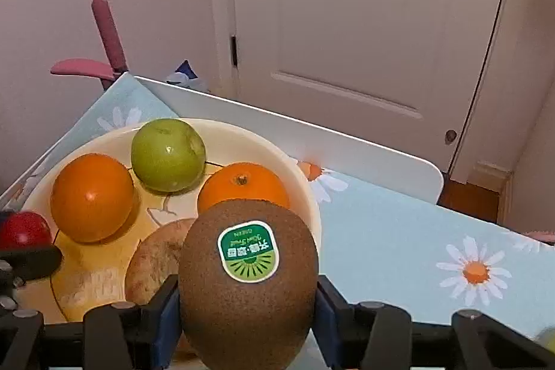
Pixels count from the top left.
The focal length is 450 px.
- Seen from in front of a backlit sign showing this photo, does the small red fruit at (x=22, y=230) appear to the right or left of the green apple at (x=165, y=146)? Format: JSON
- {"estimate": "left"}
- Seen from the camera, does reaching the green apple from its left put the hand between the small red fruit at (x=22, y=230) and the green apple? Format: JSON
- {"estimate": "yes"}
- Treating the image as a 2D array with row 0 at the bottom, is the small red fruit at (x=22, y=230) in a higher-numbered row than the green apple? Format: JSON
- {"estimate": "no"}
